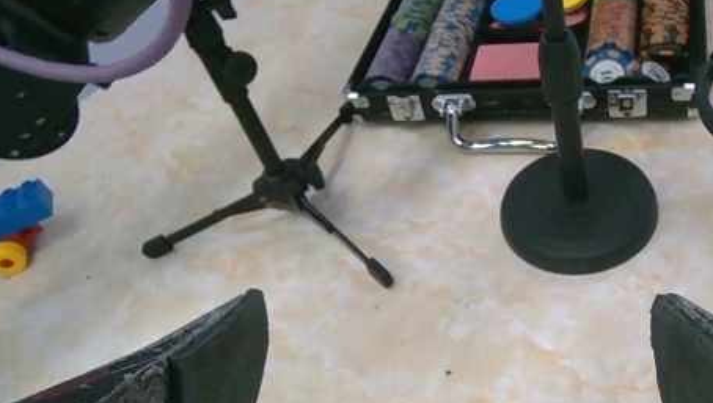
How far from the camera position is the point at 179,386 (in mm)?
109

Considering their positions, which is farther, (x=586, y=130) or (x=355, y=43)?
(x=355, y=43)

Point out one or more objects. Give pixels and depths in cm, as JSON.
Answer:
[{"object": "small tripod stand", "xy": [274, 170], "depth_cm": 52.4}]

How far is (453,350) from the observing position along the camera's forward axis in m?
0.42

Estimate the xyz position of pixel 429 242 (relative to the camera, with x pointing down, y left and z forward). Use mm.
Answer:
(30, -55, 494)

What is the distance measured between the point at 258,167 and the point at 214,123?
3.79 inches

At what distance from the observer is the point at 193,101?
0.72 m

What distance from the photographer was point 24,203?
1.959 feet

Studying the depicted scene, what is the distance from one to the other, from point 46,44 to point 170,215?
0.27 metres

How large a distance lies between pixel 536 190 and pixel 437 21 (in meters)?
0.22

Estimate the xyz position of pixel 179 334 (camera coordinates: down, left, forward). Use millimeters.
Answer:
(23, 29, 123)

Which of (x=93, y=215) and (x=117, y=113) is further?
(x=117, y=113)

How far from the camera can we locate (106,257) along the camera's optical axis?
59.3cm

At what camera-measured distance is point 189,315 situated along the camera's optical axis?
519mm

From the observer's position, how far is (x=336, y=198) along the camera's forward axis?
1.831 feet

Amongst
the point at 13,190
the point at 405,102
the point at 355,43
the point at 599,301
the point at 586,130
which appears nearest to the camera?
the point at 599,301

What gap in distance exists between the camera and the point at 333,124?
600 mm

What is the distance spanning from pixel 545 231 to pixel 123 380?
1.254ft
